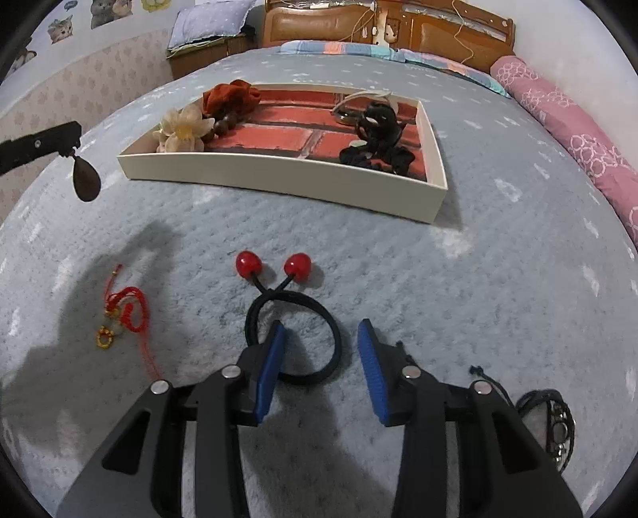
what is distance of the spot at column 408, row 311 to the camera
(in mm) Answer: 129 mm
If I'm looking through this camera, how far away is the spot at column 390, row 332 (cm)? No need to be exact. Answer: 12 cm
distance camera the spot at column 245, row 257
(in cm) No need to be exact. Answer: 14 cm
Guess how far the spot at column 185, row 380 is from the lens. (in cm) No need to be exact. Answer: 10 cm
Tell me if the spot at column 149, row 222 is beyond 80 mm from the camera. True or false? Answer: true
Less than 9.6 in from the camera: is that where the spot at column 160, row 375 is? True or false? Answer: true
